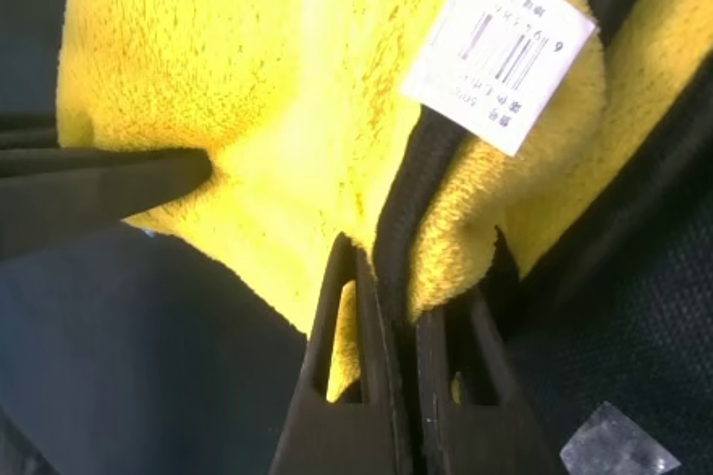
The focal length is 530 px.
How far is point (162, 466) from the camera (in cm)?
26.4
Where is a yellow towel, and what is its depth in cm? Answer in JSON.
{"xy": [243, 62], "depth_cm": 12.1}
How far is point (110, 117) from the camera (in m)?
0.13
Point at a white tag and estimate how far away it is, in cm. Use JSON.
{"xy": [508, 36], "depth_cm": 7.7}
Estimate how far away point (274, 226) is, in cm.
12.9
